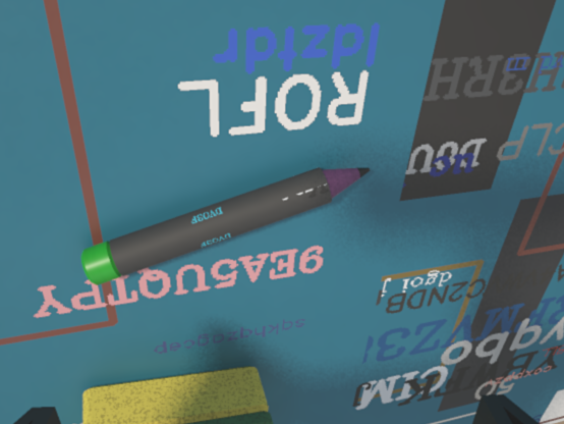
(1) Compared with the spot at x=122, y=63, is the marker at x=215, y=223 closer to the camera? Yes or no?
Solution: no
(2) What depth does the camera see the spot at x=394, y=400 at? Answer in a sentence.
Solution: From where the picture was taken, the spot at x=394, y=400 is about 25.9 centimeters away.
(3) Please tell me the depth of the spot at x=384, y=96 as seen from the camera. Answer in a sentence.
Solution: In camera coordinates, the spot at x=384, y=96 has a depth of 15.4 centimeters.
